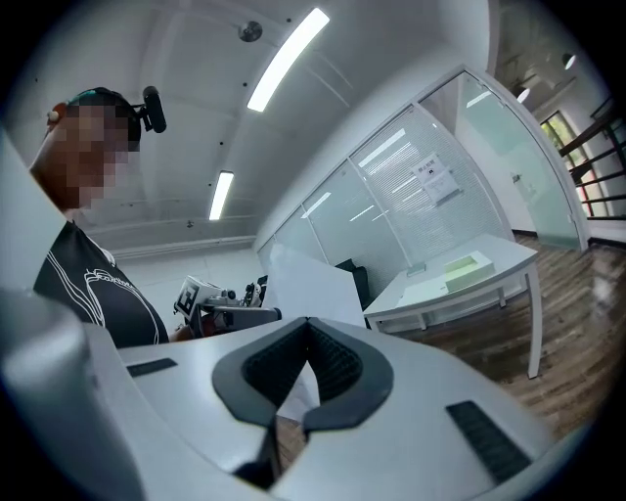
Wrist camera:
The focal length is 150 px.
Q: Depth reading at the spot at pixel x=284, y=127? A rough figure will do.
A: 2.3 m
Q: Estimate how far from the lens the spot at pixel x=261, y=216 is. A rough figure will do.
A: 3.7 m
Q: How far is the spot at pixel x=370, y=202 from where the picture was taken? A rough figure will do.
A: 1.8 m
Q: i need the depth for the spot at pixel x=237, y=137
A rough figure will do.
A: 2.1 m
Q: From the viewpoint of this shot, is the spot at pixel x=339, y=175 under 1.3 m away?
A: nope
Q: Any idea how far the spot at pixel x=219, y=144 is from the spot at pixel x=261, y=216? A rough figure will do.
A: 1.9 m
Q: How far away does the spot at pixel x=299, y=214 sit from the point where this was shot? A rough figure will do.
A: 2.7 m
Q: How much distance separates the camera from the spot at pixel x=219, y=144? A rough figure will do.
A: 2.2 m
